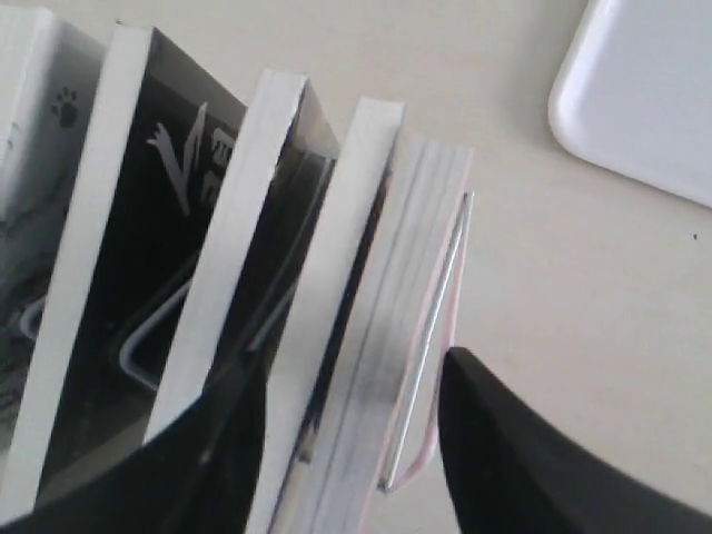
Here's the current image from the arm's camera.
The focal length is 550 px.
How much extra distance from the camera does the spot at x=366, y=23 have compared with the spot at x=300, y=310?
214 mm.
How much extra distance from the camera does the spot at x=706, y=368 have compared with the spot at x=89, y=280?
167 mm.
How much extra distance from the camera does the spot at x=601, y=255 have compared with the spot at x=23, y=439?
175 mm.
